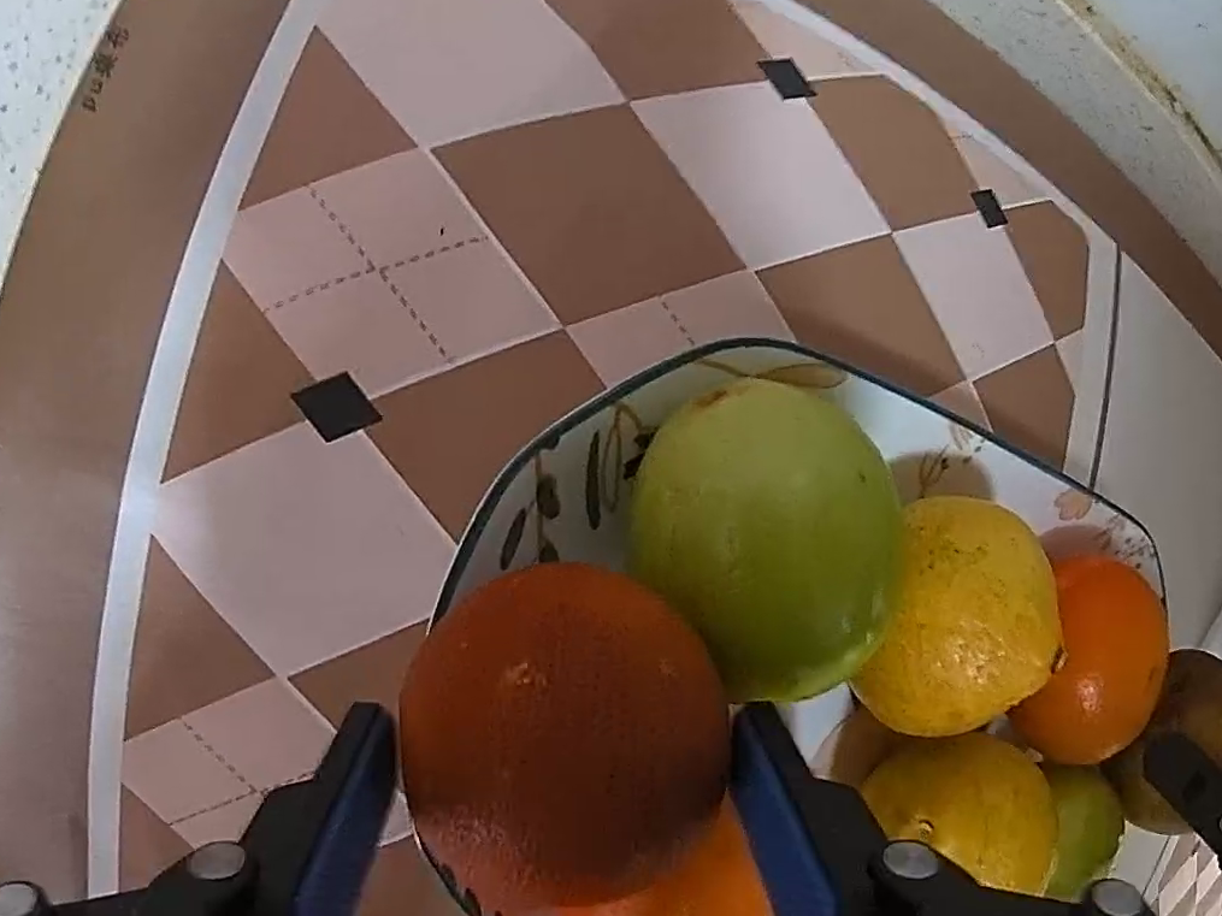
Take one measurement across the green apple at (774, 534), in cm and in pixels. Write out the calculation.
True span ≈ 5.7 cm
Edges: (675, 410), (872, 656)
Apparent span = √((872 − 675)² + (656 − 410)²) = 315 px
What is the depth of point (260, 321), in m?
0.142
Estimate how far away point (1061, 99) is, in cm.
19.0
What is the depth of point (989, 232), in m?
0.194
